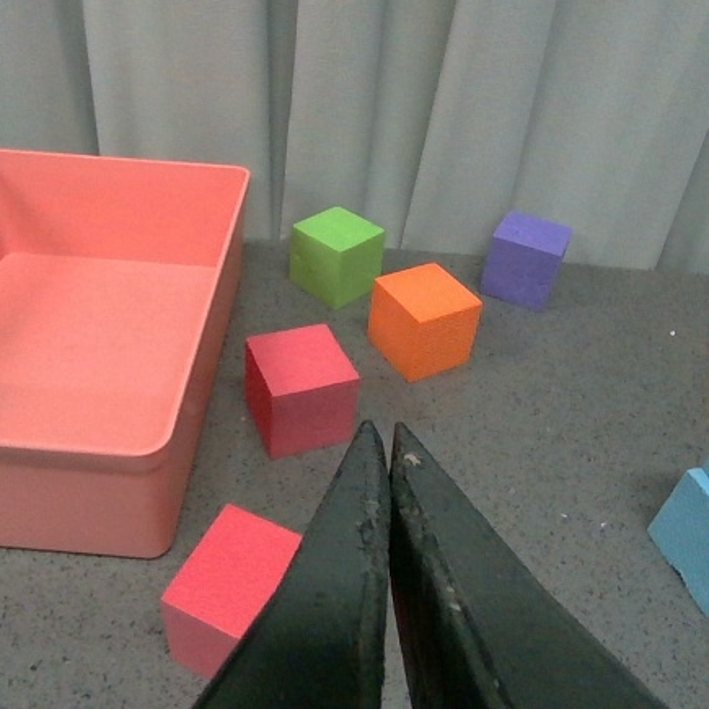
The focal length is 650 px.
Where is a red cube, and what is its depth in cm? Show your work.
Position in the image: (228, 584)
Opposite edges: (173, 657), (269, 521)
Size in pixels = sqrt((269 - 173)**2 + (657 - 521)**2) = 166 px
True size ~ 8.1 cm
Distance from the camera = focal length * true size / size in pixels = 650 * 8.1 / 166 = 31.7 cm
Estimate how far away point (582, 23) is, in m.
0.561
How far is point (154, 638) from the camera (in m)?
0.338
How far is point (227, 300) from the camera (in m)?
0.522
